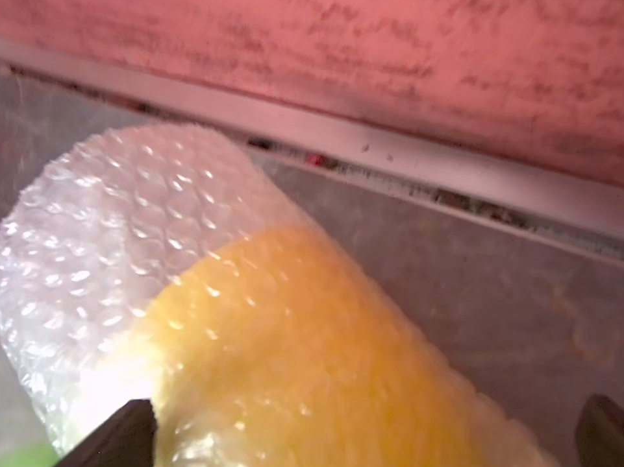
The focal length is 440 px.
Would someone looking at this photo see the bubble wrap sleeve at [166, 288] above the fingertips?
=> yes
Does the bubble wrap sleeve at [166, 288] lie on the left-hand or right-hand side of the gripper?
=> left
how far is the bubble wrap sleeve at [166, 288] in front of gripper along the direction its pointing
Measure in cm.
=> 2.4
